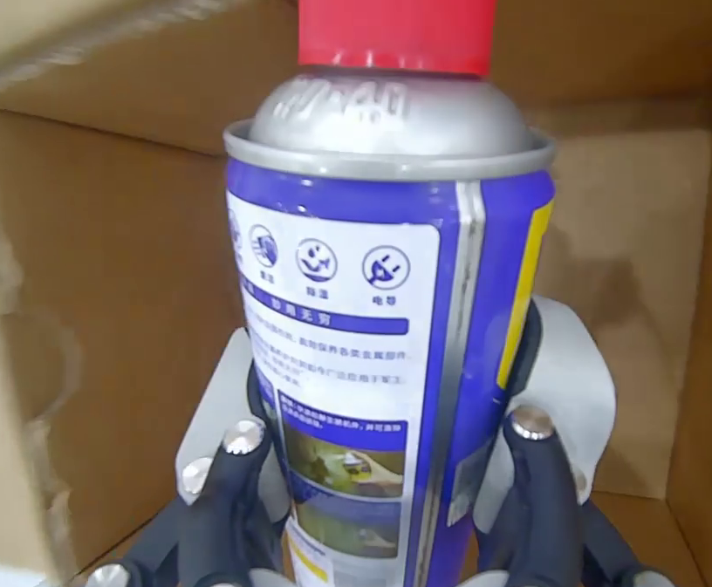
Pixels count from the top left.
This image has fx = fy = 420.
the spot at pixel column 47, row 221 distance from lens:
7.8 in.
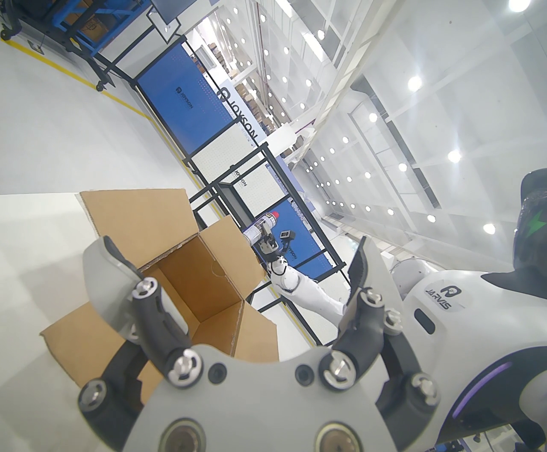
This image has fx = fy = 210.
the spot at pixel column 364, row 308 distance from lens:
3.0 in.
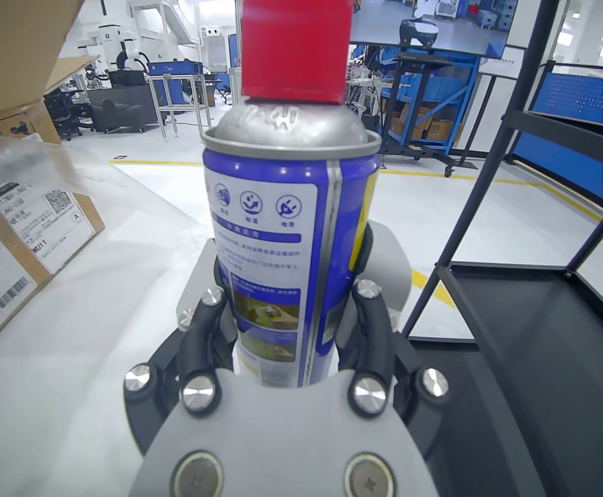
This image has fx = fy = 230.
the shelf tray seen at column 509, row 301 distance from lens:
18.1 in.
